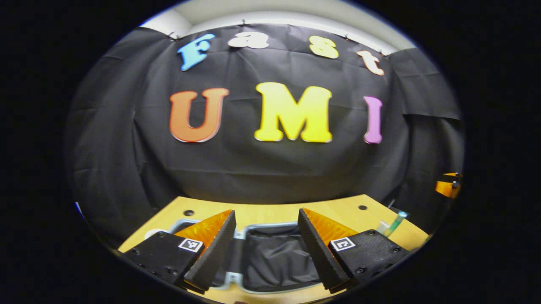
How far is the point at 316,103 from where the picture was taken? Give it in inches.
The distance between the camera and the point at 316,103 comes out to 21.0 in.
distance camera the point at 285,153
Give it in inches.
The point at 285,153 lies at roughly 22.1 in from the camera.
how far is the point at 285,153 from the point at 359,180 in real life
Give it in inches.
In the real scene, the point at 359,180 and the point at 285,153 are separated by 17.8 in, point to point.
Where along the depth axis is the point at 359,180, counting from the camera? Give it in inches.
The estimated depth of the point at 359,180 from the camera is 23.6 in.
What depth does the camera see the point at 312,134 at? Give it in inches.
The point at 312,134 has a depth from the camera of 21.8 in.
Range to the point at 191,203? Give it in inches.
The picture puts the point at 191,203 at a depth of 20.1 in.
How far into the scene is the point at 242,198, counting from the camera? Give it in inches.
The camera sees the point at 242,198 at a depth of 23.4 in.
